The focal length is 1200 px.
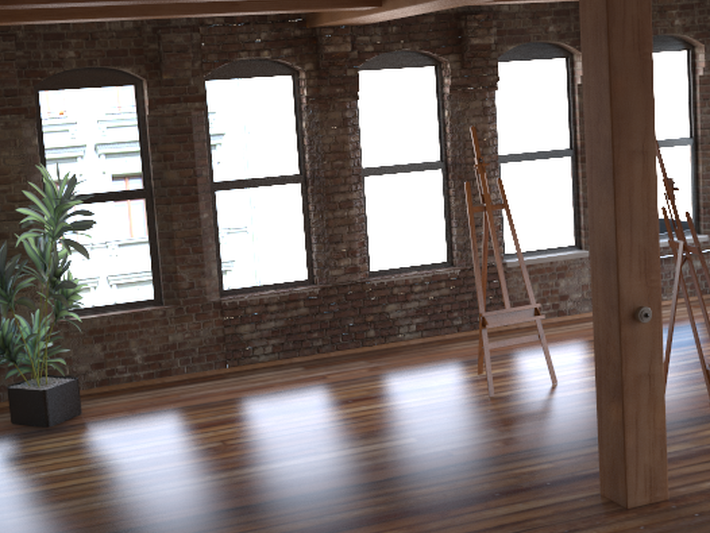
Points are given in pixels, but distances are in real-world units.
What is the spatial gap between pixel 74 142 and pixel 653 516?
610cm

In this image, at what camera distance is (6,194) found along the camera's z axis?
1018cm

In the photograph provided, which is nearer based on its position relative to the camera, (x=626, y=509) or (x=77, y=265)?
(x=626, y=509)

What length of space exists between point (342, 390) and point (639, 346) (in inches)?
147

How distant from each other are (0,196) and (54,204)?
0.82m

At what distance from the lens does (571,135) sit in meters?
12.2

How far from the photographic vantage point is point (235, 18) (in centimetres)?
1065

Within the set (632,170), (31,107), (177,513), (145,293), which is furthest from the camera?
(145,293)

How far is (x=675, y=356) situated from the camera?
10.4 m

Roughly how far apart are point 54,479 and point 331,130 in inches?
171

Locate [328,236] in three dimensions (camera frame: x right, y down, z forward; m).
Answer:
(-0.25, -0.28, 11.25)

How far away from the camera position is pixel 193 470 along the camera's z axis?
826 centimetres

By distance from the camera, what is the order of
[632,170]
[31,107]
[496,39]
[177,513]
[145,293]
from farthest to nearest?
[496,39], [145,293], [31,107], [177,513], [632,170]

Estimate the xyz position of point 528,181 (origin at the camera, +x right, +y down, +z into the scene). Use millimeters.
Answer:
(1765, -866, 12114)

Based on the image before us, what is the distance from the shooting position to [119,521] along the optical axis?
7.37 metres

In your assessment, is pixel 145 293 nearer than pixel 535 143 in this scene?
Yes

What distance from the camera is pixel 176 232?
10.7 m

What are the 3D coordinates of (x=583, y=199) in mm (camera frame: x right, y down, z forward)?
(2360, -697, 12272)

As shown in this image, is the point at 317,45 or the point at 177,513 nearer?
the point at 177,513

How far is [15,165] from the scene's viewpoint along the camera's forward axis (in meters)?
10.2

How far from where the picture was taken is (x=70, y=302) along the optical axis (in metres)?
9.79

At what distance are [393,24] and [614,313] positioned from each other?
5181 millimetres

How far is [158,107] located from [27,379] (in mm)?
2602
